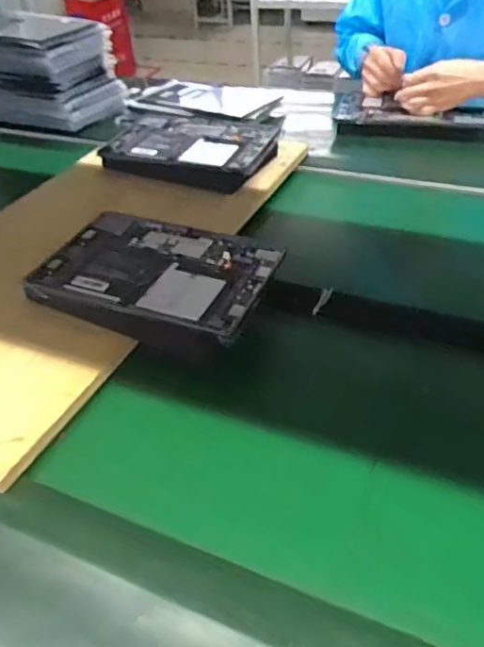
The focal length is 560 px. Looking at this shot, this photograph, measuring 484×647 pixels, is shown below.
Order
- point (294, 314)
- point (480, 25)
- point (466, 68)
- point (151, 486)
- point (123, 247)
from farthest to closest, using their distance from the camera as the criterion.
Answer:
point (480, 25)
point (466, 68)
point (123, 247)
point (294, 314)
point (151, 486)

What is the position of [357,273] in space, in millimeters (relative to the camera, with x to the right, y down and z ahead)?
(189, -82, 921)

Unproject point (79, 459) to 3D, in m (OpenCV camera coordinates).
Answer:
(-0.151, 0.127, 0.522)

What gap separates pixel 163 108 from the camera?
41.12 inches

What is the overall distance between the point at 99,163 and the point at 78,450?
21.21 inches

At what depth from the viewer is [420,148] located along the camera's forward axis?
3.510ft

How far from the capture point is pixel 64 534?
0.505 m

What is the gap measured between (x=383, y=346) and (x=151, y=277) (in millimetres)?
265

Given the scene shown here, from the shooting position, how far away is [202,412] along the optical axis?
55.8cm

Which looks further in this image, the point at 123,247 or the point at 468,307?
the point at 468,307

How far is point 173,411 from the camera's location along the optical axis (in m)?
0.553

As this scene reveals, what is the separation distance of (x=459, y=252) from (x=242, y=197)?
1.255 feet

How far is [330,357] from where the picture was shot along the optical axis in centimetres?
57.7

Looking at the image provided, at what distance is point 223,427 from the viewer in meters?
0.558

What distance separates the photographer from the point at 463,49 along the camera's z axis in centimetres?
107.1

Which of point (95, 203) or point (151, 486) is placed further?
point (95, 203)

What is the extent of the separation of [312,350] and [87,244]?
310 millimetres

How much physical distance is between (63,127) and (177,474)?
813mm

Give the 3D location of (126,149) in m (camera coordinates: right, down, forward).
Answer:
(-0.185, -0.278, 0.904)

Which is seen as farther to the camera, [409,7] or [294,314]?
[409,7]

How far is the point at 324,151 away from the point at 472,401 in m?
0.574

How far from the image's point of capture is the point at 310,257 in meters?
0.866

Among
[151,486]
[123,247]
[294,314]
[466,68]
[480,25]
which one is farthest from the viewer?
[480,25]
